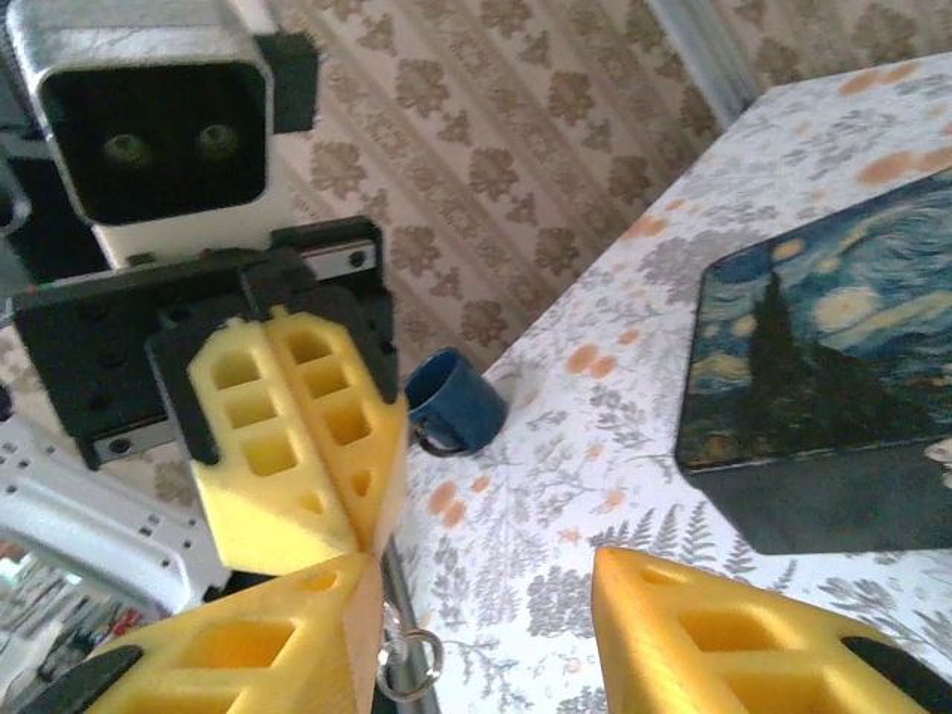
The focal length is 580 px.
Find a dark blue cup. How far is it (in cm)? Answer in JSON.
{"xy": [446, 402], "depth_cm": 57.4}
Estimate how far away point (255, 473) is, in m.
0.129
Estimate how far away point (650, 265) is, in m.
0.633
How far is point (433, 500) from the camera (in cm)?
60.7
